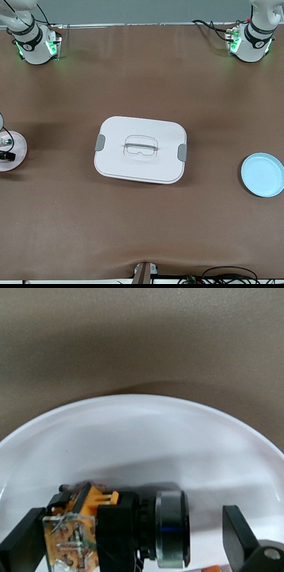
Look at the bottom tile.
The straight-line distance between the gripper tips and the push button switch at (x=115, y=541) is 3 centimetres.
